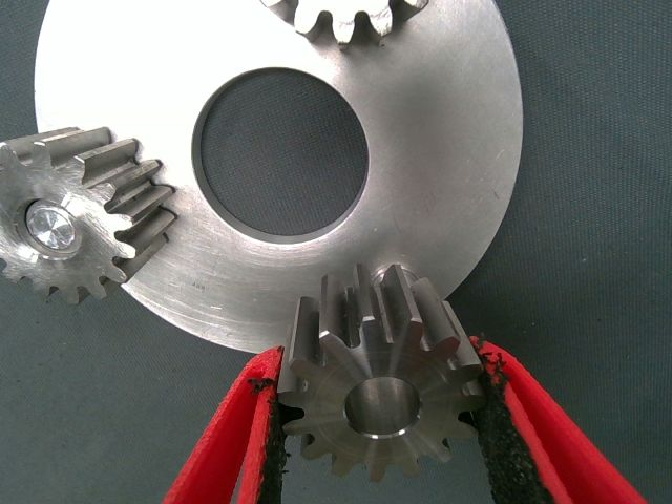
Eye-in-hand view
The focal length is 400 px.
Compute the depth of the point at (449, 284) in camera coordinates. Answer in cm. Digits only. 13.4
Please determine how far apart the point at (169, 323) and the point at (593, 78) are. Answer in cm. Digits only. 15.9
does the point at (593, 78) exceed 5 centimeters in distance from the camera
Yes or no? yes
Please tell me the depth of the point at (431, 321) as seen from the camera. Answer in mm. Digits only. 81
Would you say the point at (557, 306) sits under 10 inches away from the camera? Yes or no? yes
